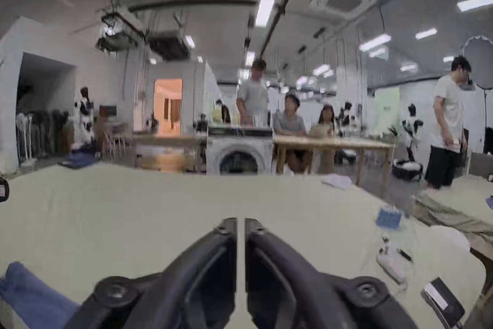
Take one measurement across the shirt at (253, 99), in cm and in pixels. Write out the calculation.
Physical span ≈ 34.5 cm
Opposite edges: (240, 98), (267, 100)
Apparent span = √((267 - 240)² + (100 - 98)²) = 27 px
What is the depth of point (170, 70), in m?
5.95
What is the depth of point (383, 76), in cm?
542.3
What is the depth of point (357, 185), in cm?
235.1
